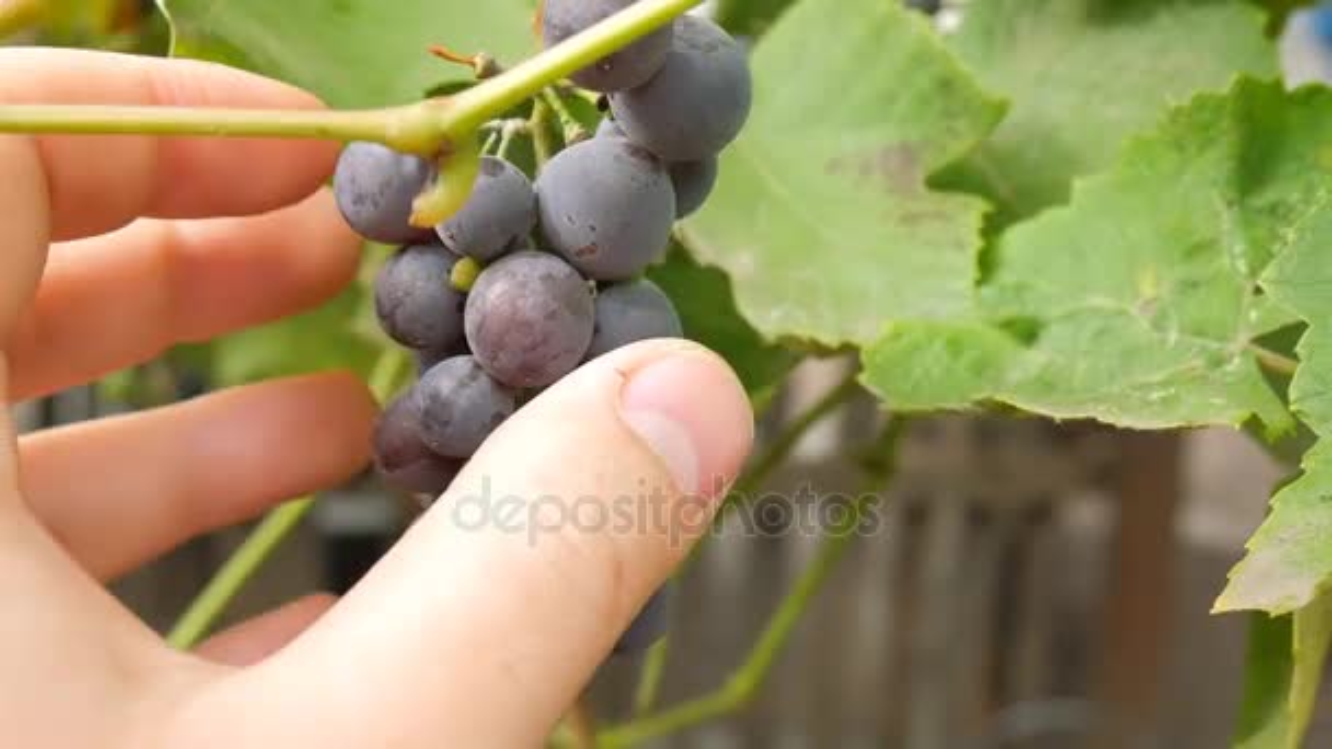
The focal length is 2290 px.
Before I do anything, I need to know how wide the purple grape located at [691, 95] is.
0.016 metres.
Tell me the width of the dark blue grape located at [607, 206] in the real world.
0.016 metres.
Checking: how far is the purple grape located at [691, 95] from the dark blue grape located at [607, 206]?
0.016 metres.
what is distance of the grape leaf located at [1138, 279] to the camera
0.308 metres.
